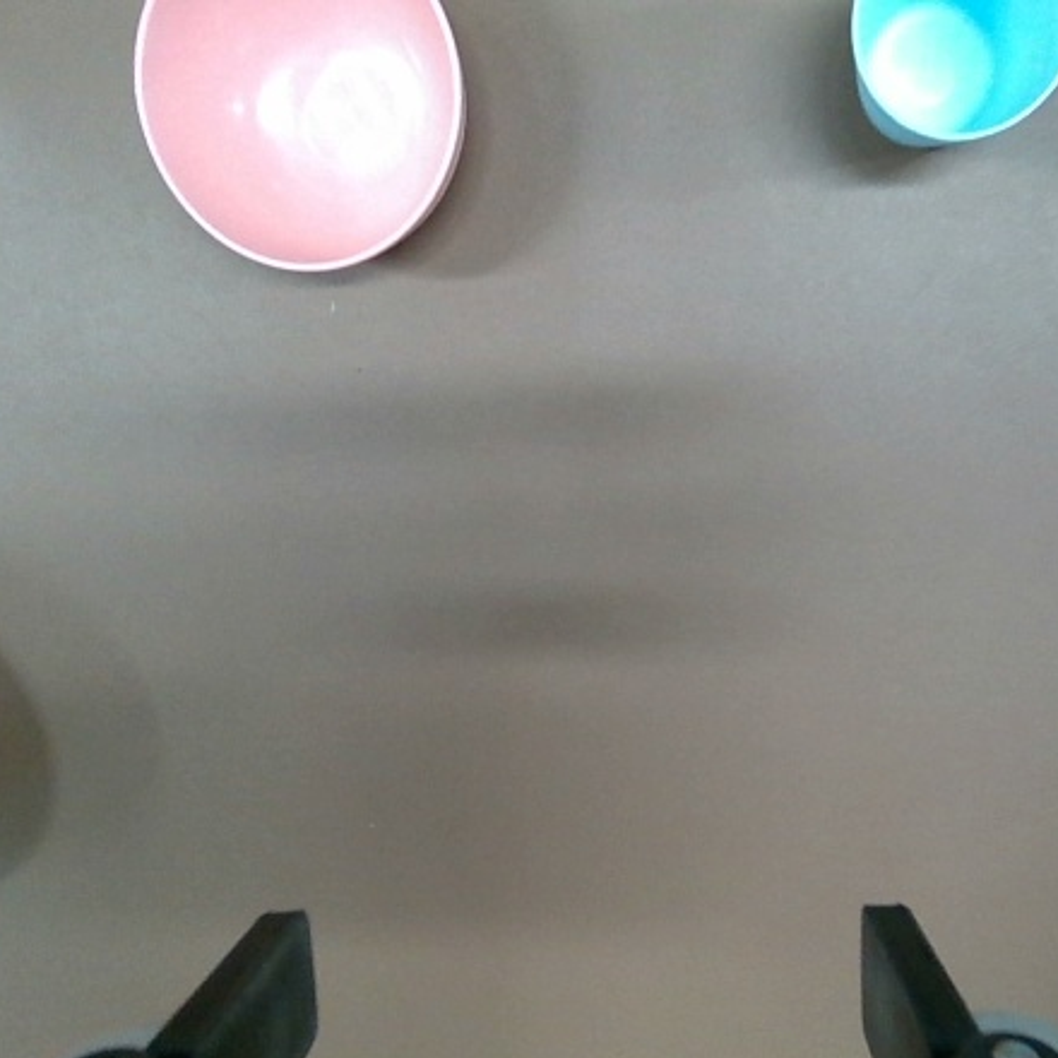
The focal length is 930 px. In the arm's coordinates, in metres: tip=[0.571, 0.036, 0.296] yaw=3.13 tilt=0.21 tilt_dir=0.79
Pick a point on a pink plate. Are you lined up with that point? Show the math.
Pink plate: pixel (301, 121)
Going straight down, the gripper lands at: (715, 539)
Offset right in the image ≈ -0.182 m
Offset up in the image ≈ 0.190 m
Image right, in the arm's axes = (cos(yaw), sin(yaw)) = (cos(3.13), sin(3.13)) = (-1.000, 0.012)
Image up, in the arm's axes = (-sin(yaw), cos(yaw)) = (-0.012, -1.000)
Move = offset right * image right + offset up * image up = -0.182 * (-1.000, 0.012) + 0.190 * (-0.012, -1.000) = (0.180, -0.192) m
New position = tip + move = (0.571, 0.036) + (0.180, -0.192) = (0.751, -0.156) m
Length of the move = sqrt(0.180^2 + (-0.192)^2) = 0.263 m
Lined up (within 0.02 m)? 0.263 >= 0.02, so no
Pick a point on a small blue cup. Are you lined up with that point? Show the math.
Small blue cup: pixel (948, 70)
Going straight down, the gripper lands at: (715, 539)
Offset right in the image ≈ 0.096 m
Offset up in the image ≈ 0.202 m
Image right, in the arm's axes = (cos(yaw), sin(yaw)) = (cos(3.13), sin(3.13)) = (-1.000, 0.012)
Image up, in the arm's axes = (-sin(yaw), cos(yaw)) = (-0.012, -1.000)
Move = offset right * image right + offset up * image up = 0.096 * (-1.000, 0.012) + 0.202 * (-0.012, -1.000) = (-0.098, -0.201) m
New position = tip + move = (0.571, 0.036) + (-0.098, -0.201) = (0.473, -0.165) m
Length of the move = sqrt((-0.098)^2 + (-0.201)^2) = 0.224 m
Lined up (within 0.02 m)? 0.224 >= 0.02, so no
